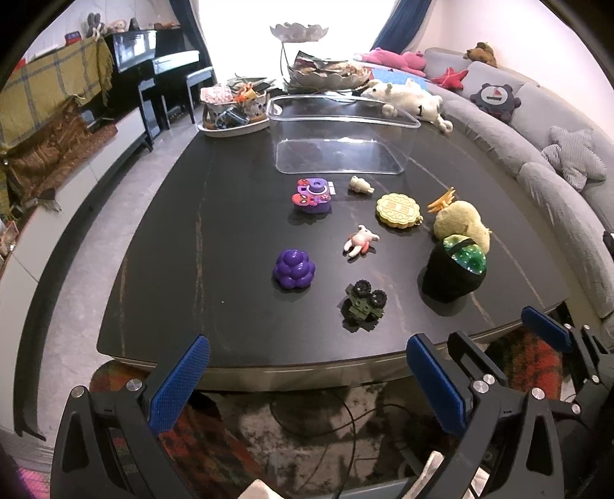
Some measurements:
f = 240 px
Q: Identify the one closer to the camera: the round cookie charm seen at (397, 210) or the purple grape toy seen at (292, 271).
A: The purple grape toy is in front.
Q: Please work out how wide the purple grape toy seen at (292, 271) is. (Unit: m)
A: Maybe 0.037 m.
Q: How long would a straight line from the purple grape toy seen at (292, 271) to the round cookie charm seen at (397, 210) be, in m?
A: About 0.160 m, straight-line.
